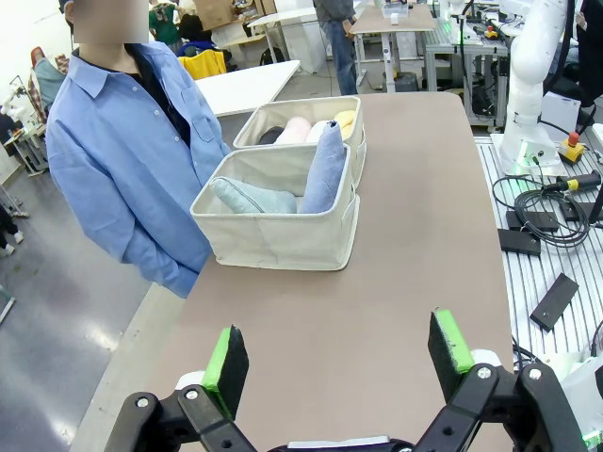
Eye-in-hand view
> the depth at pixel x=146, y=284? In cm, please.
204 cm.
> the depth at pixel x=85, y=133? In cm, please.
51 cm.
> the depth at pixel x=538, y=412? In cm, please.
7 cm.
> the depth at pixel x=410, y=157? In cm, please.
82 cm.
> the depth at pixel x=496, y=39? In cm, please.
196 cm.
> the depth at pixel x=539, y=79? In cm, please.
71 cm.
